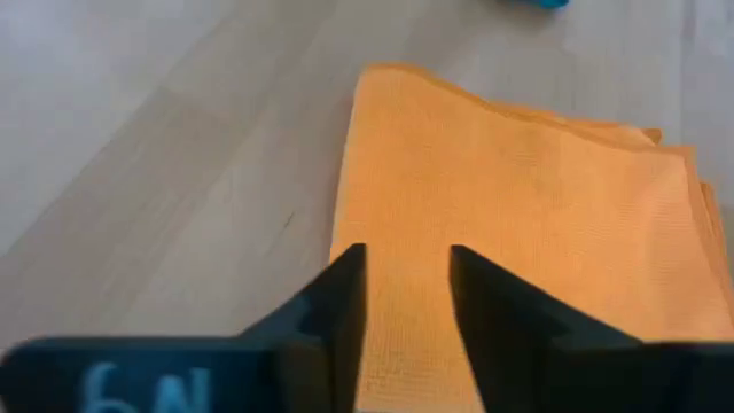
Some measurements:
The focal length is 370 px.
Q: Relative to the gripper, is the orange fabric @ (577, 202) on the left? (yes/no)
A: No.
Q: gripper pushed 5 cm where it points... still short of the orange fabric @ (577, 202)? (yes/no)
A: Yes.
